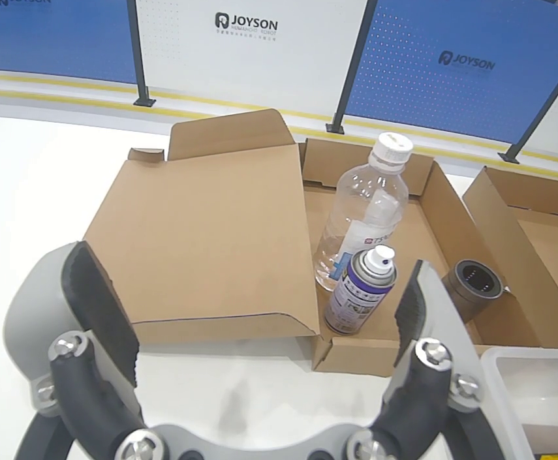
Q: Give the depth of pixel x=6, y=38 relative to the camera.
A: ~200.1 cm
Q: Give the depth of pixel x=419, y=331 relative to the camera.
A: ~9.5 cm
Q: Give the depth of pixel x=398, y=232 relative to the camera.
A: ~46.5 cm
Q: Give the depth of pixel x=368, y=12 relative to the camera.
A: ~195.1 cm
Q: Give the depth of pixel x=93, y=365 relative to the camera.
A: ~6.8 cm
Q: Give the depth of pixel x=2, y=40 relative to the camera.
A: ~200.6 cm
